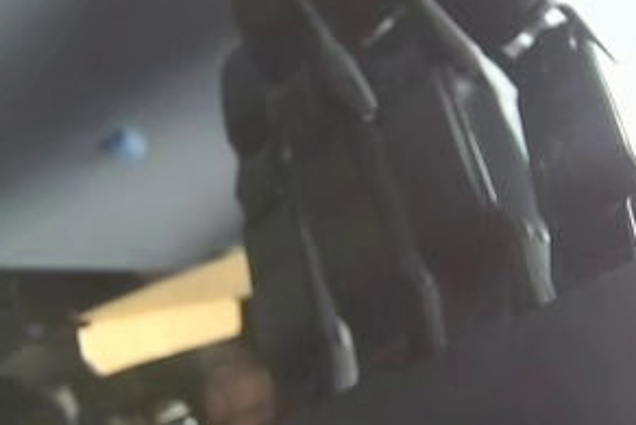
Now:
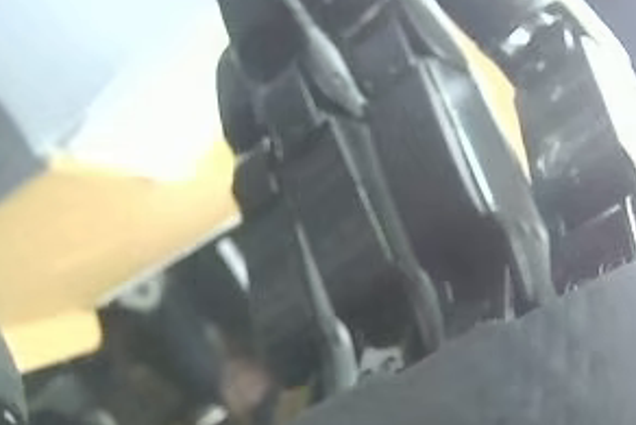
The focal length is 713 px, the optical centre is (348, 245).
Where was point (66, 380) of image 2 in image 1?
[38, 348]
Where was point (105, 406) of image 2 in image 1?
[69, 381]
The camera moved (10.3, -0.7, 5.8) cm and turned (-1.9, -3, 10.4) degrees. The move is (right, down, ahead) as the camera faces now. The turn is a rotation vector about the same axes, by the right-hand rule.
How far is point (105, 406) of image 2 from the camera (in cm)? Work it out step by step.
Match in image 1: (69, 381)
Lens distortion: small
Without the rotation = (69, 381) rotated by (1.9, 3, -10.4) degrees = (139, 398)
Shift in x = 139 - 105 = 34 px
Pixels from centre = 139 - 348 = -209 px
Depth = (focal length * move right - pixels from centre * move ahead) / shift = (713 * 10.3 - (-209) * 5.8) / 34 = (7343.9 - (-1212.2)) / 34 = 8556.1 / 34 = 251.7 cm
